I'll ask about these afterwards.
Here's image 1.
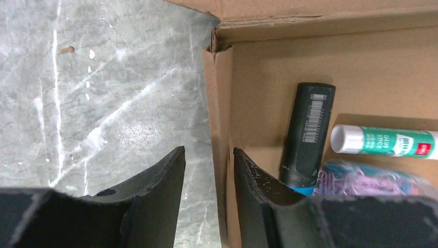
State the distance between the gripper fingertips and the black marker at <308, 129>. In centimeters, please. 6.7 centimeters
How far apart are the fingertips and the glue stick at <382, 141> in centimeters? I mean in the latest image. 11.3 centimeters
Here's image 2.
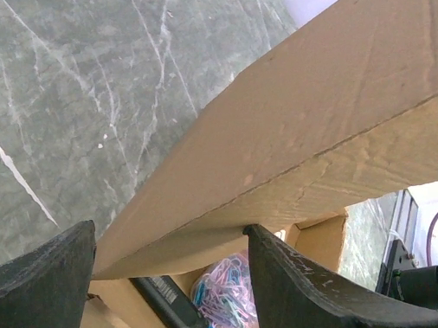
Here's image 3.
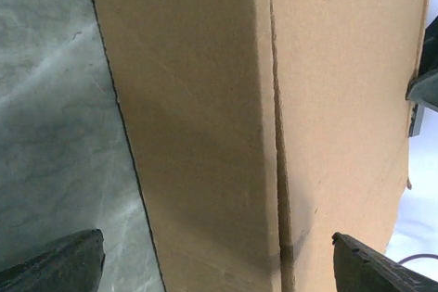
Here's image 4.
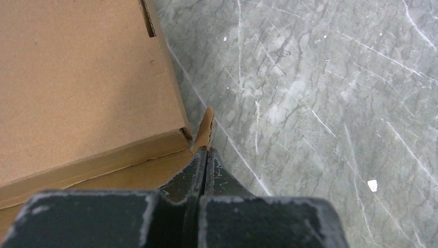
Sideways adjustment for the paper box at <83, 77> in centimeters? left 7.2 centimeters
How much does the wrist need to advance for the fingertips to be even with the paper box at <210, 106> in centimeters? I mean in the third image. 1.7 centimeters
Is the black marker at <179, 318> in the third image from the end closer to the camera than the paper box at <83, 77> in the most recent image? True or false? false
